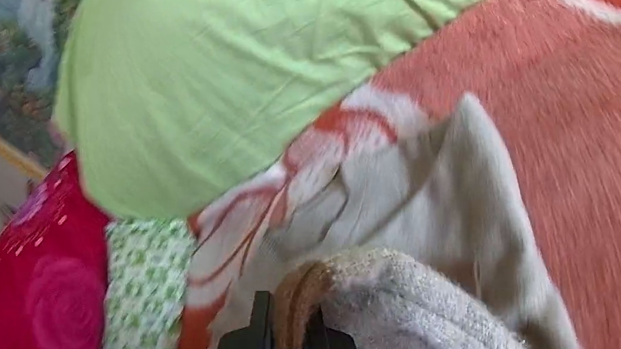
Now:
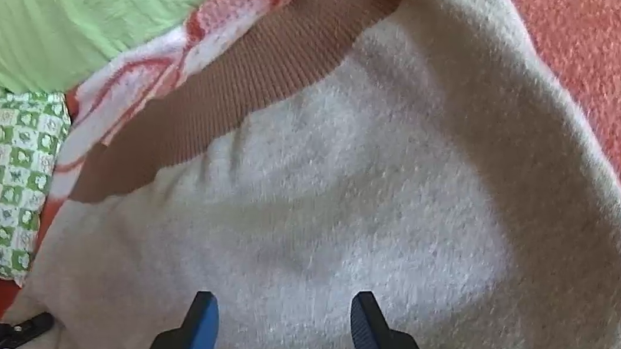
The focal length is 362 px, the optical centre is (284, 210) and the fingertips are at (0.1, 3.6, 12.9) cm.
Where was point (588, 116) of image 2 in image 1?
[558, 214]
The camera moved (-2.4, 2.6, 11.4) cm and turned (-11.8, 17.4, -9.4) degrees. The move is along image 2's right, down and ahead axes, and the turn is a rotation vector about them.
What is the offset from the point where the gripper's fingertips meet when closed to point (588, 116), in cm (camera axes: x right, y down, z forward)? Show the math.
In image 1: (558, 214)
Lens distortion: too large to triangulate
Estimated depth ~ 12.1 cm
Right of the camera ~ 14.4 cm
Down from the camera ~ -4.4 cm
From the fingertips = (right, down, depth) - fingertips = (14.4, -4.4, 12.1) - (0.1, 3.6, 12.9) = (14.3, -8.0, -0.8) cm
Between the fingers? no
